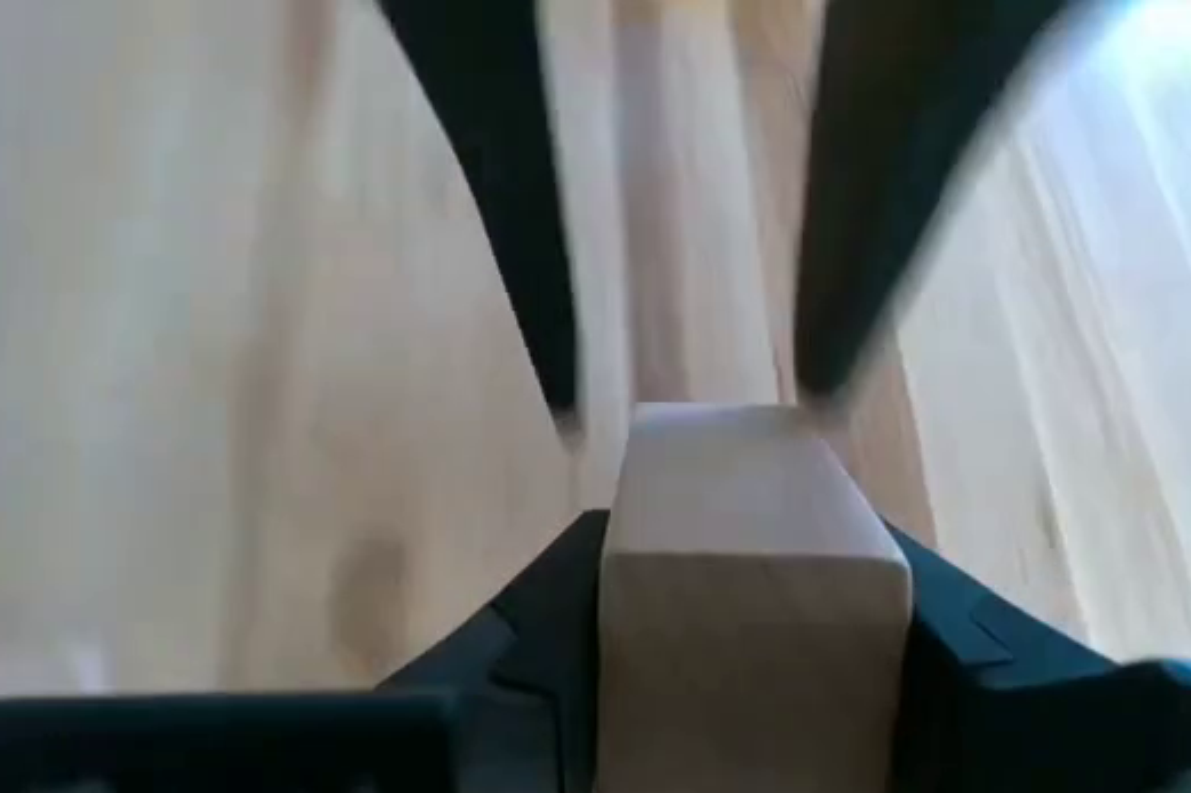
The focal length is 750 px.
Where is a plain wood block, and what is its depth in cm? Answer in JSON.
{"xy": [753, 586], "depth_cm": 7.2}
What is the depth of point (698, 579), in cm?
7.2
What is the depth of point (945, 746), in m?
0.065
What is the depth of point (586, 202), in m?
0.231
